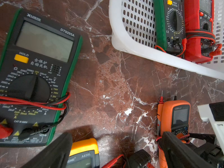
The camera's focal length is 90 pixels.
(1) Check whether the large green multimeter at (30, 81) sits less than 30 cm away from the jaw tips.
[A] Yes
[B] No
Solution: A
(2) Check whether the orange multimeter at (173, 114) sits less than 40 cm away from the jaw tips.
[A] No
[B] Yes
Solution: B
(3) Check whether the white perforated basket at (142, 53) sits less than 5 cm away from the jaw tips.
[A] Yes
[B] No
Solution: B
